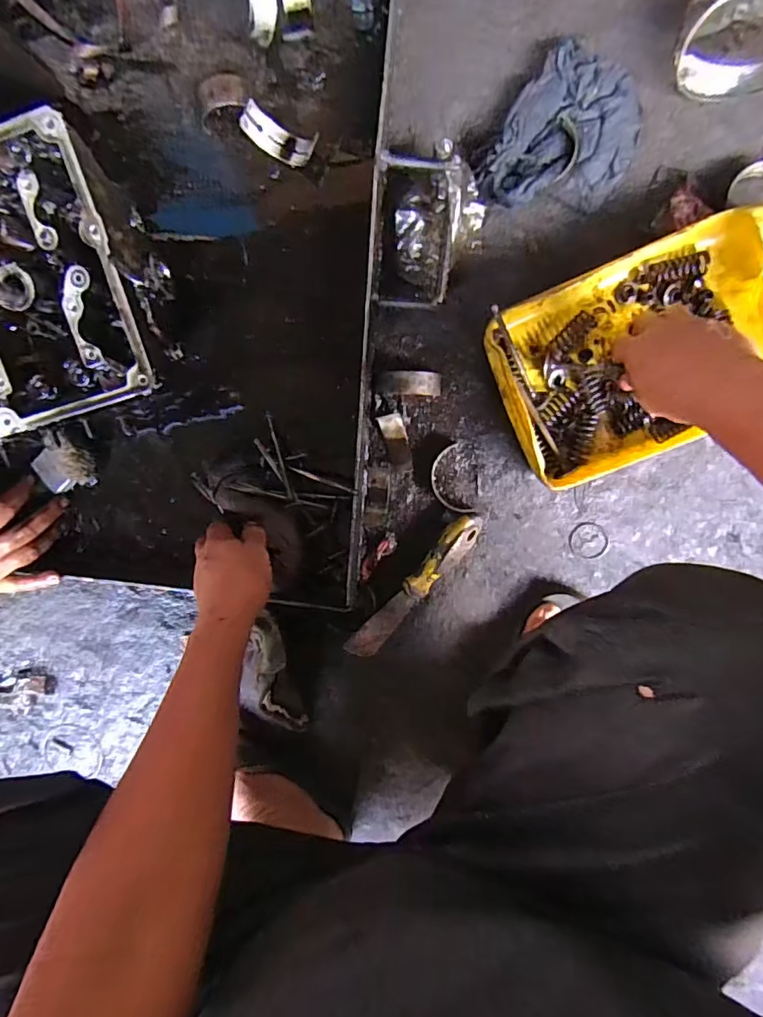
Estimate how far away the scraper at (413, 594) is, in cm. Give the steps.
Opposite edges: (478, 515), (356, 656)
True size: about 20.1 cm
Size in the image = sqrt((478 - 356)^2 + (656 - 515)^2) = 186 px
Focal length: about 520 px
Depth = focal length * true size / size in the image = 520 * 20.1 / 186 = 56.2 cm
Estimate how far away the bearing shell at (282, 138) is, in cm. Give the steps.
Opposite edges: (239, 116), (312, 155)
True size: about 8.0 cm
Size in the image = sqrt((312 - 239)^2 + (155 - 116)^2) = 83 px
Depth = focal length * true size / size in the image = 520 * 8.0 / 83 = 50.1 cm
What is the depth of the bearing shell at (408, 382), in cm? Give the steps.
Opposite edges: (378, 382), (441, 385)
True size: about 6.4 cm
Size in the image = sqrt((441 - 378)^2 + (385 - 382)^2) = 63 px
Depth = focal length * true size / size in the image = 520 * 6.4 / 63 = 52.8 cm
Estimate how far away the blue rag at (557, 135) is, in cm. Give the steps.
Opposite edges: (580, 43), (489, 203)
True size: about 17.5 cm
Size in the image = sqrt((580 - 489)^2 + (203 - 43)^2) = 184 px
Depth = focal length * true size / size in the image = 520 * 17.5 / 184 = 49.5 cm
